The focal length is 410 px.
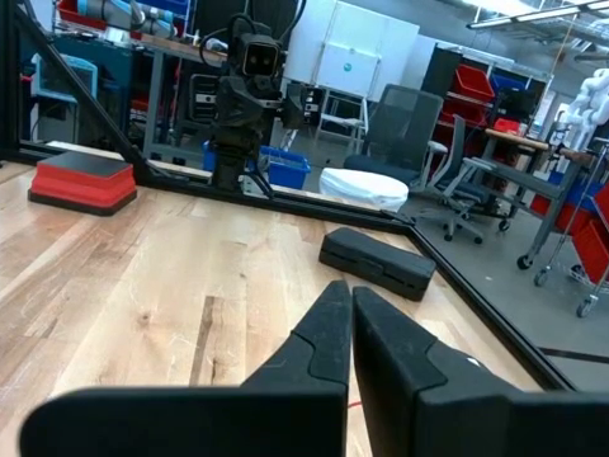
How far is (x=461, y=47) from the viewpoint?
15.409 ft

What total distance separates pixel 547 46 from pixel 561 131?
2544 millimetres

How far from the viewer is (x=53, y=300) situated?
37.8 centimetres

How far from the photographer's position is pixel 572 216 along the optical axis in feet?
9.91

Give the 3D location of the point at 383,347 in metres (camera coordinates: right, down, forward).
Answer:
(0.014, 0.021, 0.073)

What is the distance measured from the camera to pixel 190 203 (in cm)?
69.4

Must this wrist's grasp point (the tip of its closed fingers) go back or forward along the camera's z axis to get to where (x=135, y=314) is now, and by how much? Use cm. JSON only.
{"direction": "forward", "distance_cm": 27.7}

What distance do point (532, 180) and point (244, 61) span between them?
3.42m

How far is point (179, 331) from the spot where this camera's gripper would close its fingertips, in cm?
30.6

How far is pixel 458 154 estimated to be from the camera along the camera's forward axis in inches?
134.54

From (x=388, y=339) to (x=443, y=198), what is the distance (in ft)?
12.26

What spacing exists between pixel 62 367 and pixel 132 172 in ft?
1.52

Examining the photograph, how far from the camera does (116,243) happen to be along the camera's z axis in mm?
506

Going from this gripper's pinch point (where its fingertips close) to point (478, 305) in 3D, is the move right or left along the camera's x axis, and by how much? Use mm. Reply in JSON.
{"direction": "right", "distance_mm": 228}

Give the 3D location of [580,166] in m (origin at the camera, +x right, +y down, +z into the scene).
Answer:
(2.079, -0.463, 3.029)

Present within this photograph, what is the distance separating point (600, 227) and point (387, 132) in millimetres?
1648

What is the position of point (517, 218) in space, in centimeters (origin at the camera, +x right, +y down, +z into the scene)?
(260.3, -11.6, 495.8)

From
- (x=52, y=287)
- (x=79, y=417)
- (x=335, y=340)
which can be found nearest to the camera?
(x=79, y=417)

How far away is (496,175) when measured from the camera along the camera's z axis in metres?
3.61

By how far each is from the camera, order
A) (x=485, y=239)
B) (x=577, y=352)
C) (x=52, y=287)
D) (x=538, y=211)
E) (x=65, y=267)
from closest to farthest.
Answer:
(x=52, y=287) → (x=65, y=267) → (x=577, y=352) → (x=538, y=211) → (x=485, y=239)

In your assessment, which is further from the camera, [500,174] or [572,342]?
[500,174]

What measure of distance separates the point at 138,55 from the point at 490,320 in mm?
2541

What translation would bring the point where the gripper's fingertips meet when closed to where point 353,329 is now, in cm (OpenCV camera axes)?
(-0.2, 0.3, -2.0)

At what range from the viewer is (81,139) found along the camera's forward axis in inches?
94.63

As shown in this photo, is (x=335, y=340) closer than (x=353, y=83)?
Yes

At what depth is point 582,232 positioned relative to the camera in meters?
2.88

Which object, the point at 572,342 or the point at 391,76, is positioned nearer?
the point at 572,342
